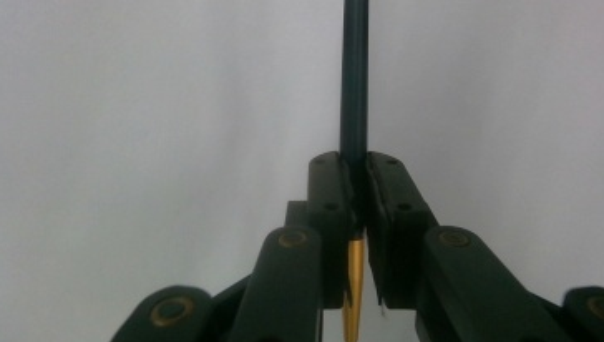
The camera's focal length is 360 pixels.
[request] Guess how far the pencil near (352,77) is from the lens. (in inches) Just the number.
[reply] 3.5
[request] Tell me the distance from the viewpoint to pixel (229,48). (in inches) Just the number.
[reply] 6.1
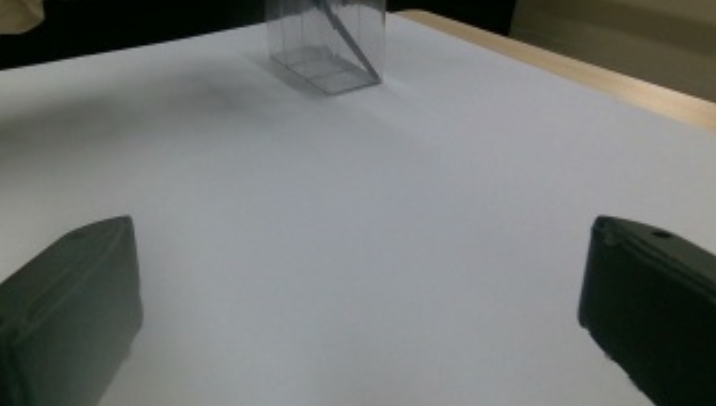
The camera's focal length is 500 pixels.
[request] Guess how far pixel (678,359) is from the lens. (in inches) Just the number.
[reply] 3.0
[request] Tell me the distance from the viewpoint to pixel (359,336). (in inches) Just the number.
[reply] 8.4
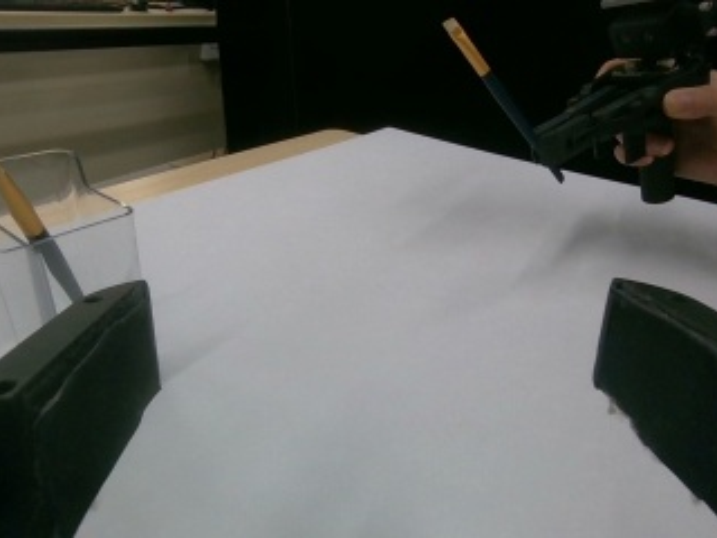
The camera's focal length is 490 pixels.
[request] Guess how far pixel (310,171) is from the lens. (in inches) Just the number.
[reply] 21.2
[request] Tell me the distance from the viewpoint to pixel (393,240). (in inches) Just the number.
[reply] 16.0
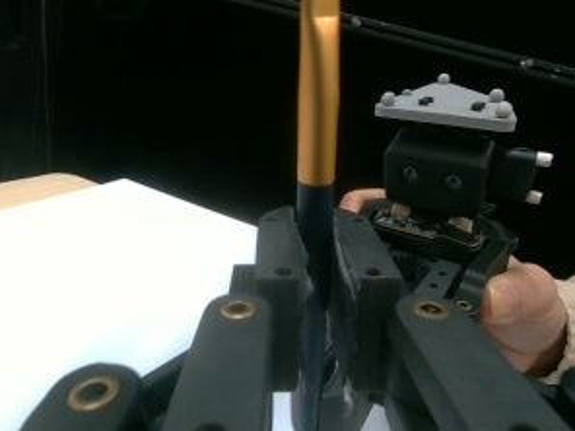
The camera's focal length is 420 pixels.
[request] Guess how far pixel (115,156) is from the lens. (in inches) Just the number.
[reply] 55.6
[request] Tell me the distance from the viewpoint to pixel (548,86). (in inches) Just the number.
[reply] 38.8
